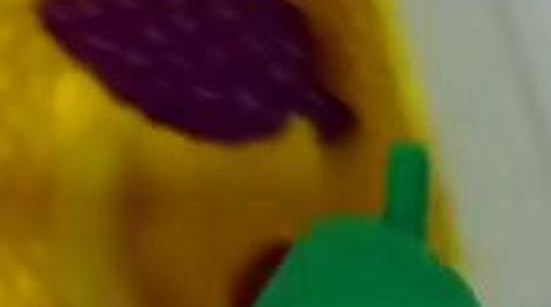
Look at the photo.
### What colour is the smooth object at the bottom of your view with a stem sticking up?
Green

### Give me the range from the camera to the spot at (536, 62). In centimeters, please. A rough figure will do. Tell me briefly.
Approximately 32 centimeters.

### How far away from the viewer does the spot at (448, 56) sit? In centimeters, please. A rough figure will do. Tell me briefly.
33 centimeters, roughly.

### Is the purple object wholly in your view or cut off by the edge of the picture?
Cut off at the top edge

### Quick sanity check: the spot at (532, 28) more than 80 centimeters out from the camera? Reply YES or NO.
NO

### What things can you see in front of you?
I can see a dark textured object with a short stub, a smooth rounded object with a stem, and a yellow-orange surface beside a pale grey area.

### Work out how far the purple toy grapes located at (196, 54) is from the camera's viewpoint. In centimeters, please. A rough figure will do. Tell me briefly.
Roughly 31 centimeters from the viewpoint.

